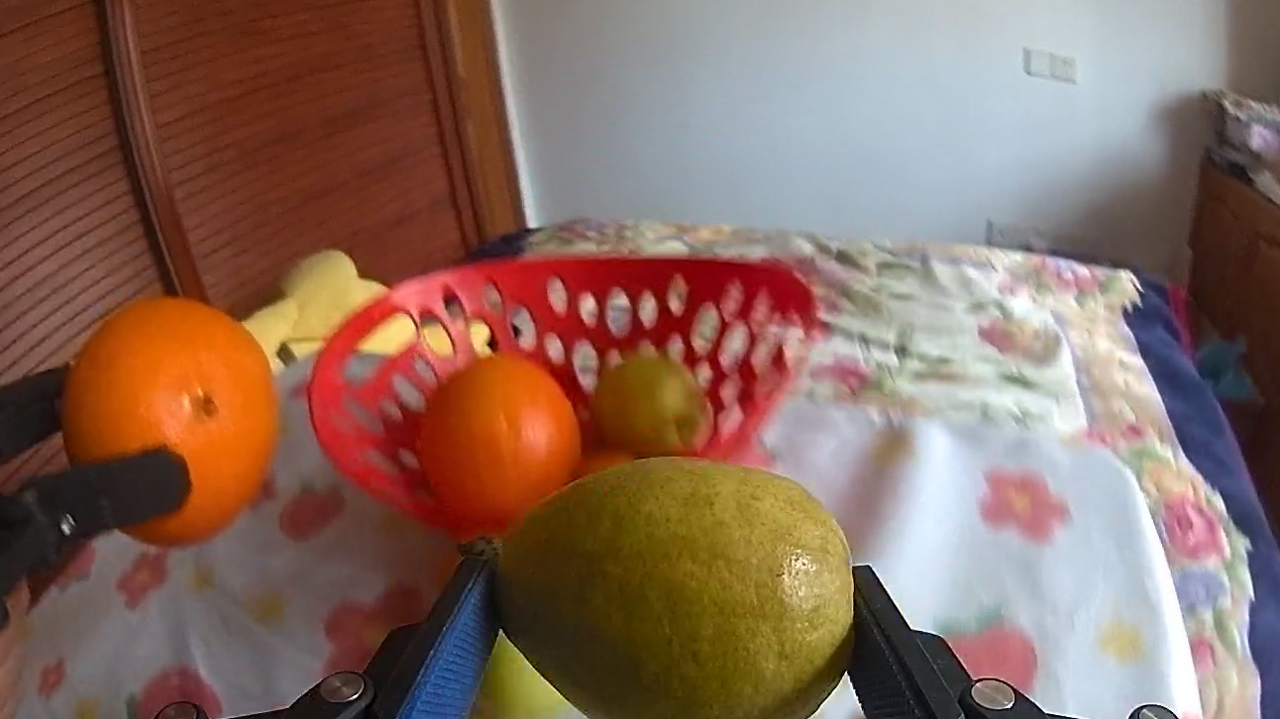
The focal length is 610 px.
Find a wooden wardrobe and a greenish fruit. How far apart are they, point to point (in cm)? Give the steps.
Wooden wardrobe: at (266, 50), depth ≈ 71.5 cm
Greenish fruit: at (648, 401), depth ≈ 30.3 cm
Gap across the image ≈ 86.8 cm
Depth gap = 71.5 - 30.3 = 41.2 cm
Straight-line distance = sqrt(gap across the image^2 + depth gap^2) = sqrt(86.8^2 + 41.2^2) = 96.1 cm
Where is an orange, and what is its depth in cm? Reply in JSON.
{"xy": [172, 421], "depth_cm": 12.2}
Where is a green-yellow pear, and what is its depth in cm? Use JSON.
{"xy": [683, 604], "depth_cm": 9.1}
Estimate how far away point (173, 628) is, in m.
0.247
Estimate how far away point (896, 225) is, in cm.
189.2
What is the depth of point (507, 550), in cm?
11.3
